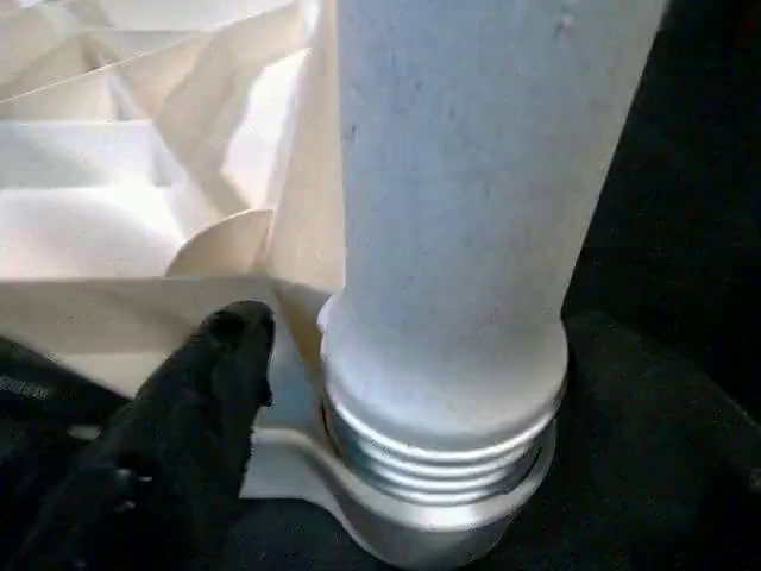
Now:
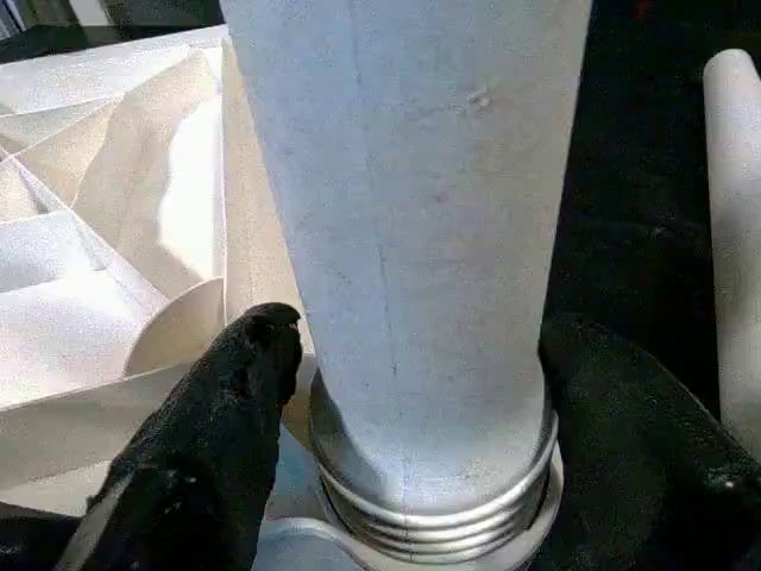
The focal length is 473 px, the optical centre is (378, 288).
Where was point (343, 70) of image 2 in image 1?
out of view
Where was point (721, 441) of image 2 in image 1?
on the gripper
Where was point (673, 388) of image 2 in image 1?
on the gripper
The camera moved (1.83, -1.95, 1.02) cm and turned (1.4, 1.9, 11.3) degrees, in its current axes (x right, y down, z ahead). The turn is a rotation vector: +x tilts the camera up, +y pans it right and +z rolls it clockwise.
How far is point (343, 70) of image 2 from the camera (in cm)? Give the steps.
Same point in image 1: out of view, so can't triangulate
Estimated depth ≈ 4.3 cm
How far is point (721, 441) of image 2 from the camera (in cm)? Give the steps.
Same point in image 1: it moves with the camera, so can't triangulate
Estimated depth ≈ 5.9 cm
